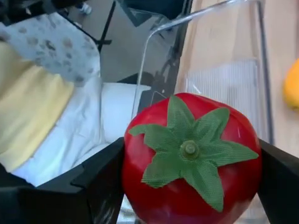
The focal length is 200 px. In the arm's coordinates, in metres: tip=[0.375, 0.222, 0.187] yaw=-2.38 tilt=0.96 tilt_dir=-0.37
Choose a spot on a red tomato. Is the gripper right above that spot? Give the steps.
Red tomato: pixel (192, 162)
Going straight down, the gripper lands at: (189, 147)
Offset right in the picture ≈ 0.012 m
Offset up in the picture ≈ -0.015 m
Picture right, in the arm's axes = (cos(yaw), sin(yaw)) = (cos(-2.38), sin(-2.38)) = (-0.724, -0.690)
Picture up, in the arm's axes = (-sin(yaw), cos(yaw)) = (0.690, -0.724)
Move = offset right × picture right + offset up × picture up = 0.012 × (-0.724, -0.690) + (-0.015) × (0.690, -0.724) = (-0.019, 0.003) m
Target = tip + move = (0.375, 0.222) + (-0.019, 0.003) = (0.356, 0.225) m
Distance to move = √((-0.019)² + 0.003²) = 0.019 m
Lined up (within 0.02 m)? 0.019 < 0.02, so yes
